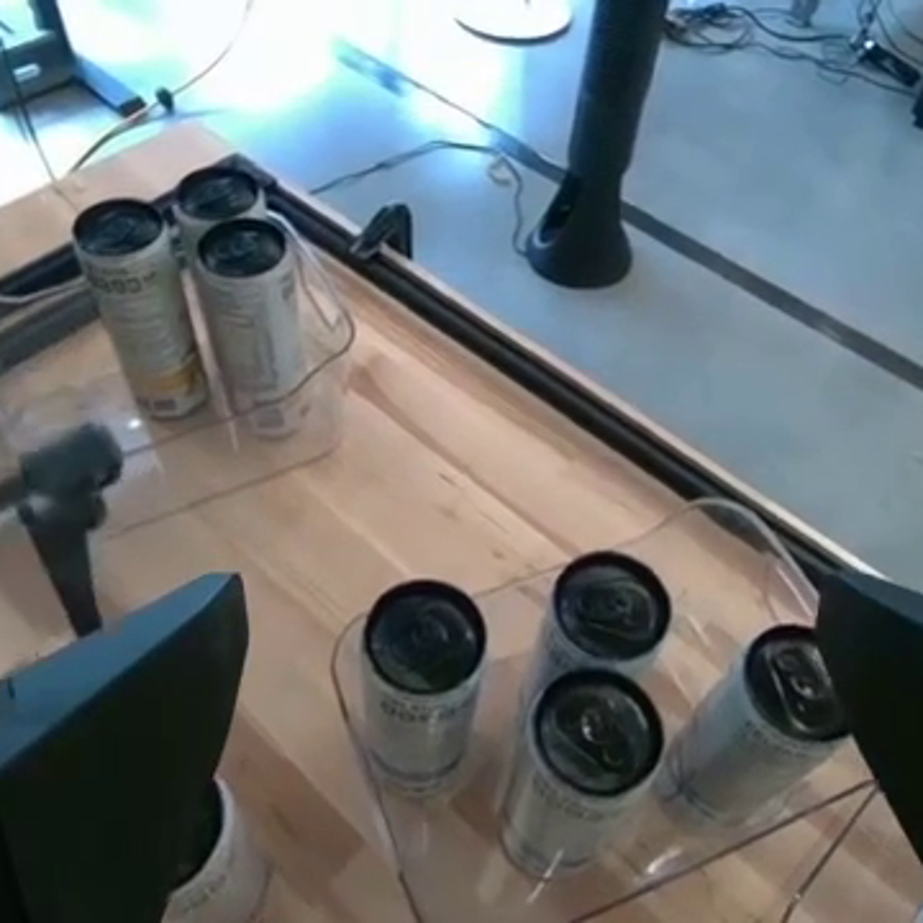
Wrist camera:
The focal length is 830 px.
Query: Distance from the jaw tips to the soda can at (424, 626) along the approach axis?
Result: 8.6 in.
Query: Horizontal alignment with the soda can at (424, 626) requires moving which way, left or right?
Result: Left.
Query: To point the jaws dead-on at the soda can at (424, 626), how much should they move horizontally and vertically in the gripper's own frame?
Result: 1.1 in left / 5.5 in down.
